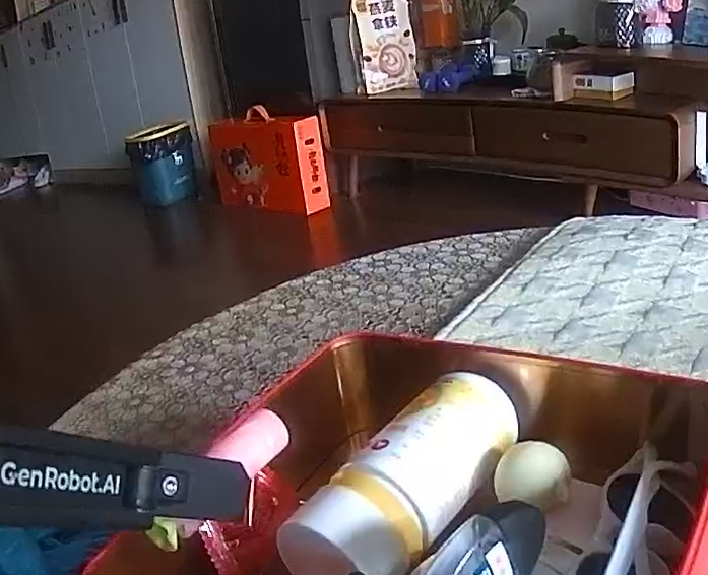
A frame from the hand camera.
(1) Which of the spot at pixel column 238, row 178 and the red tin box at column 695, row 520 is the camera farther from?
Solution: the spot at pixel column 238, row 178
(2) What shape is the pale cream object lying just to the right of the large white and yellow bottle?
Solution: Round, like a ball
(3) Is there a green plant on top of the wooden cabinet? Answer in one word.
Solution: Yes
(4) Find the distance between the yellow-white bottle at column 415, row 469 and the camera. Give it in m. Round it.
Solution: 0.3 meters
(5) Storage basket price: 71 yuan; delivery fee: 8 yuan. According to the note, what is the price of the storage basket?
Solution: The storage basket costs 71 yuan.
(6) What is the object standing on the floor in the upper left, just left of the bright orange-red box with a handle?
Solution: It is a blue trash bin with a dark liner.
